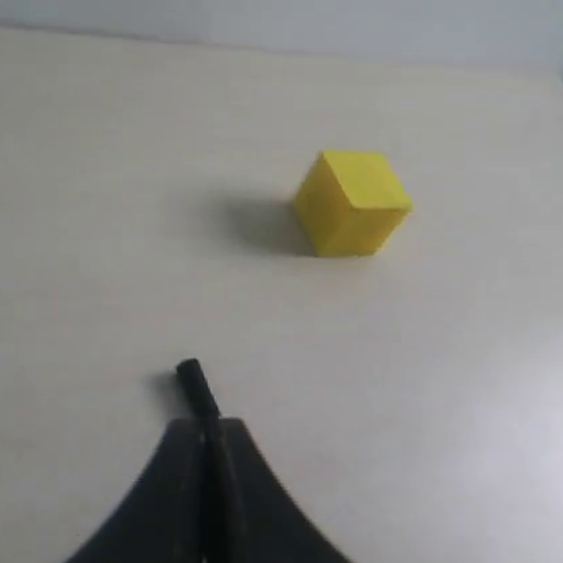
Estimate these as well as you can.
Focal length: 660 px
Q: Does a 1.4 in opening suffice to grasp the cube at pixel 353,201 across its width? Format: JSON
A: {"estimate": false}
